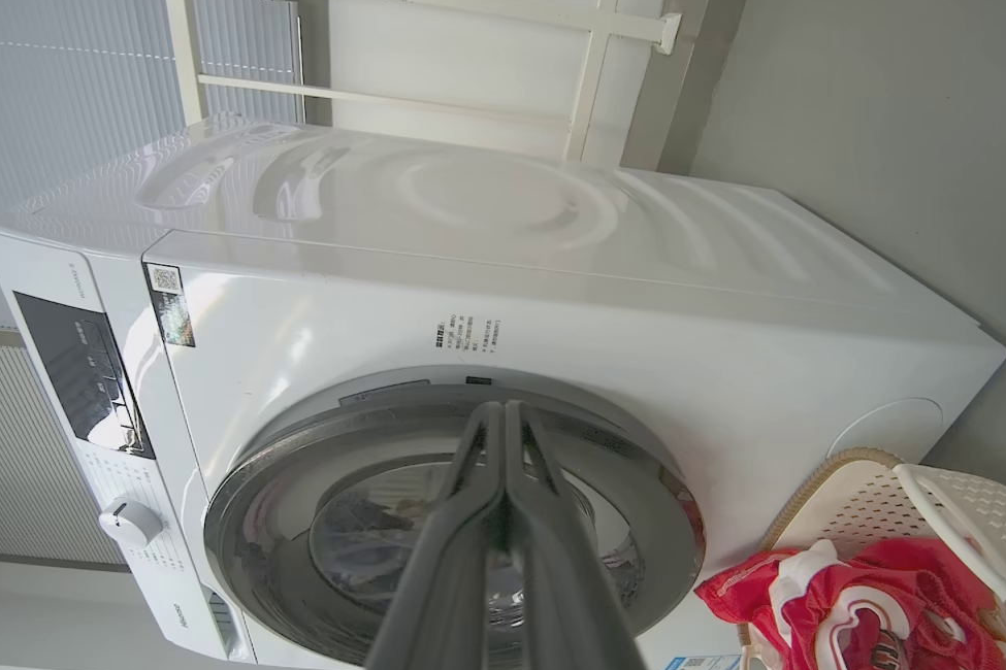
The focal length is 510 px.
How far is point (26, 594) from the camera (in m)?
2.034
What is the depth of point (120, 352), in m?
0.415
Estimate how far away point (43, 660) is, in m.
1.806
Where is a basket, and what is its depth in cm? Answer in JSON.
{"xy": [872, 497], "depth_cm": 49.1}
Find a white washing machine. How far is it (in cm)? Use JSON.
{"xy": [289, 288], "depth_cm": 38.3}
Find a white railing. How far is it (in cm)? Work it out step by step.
Pixel: (596, 18)
Endpoints: (175, 62), (602, 62)
Size in pixels = 602 - 175 = 427 px
Actual size: about 95.4 cm
Distance from the camera = focal length * actual size / size in pixels = 510 * 95.4 / 427 = 113.9 cm
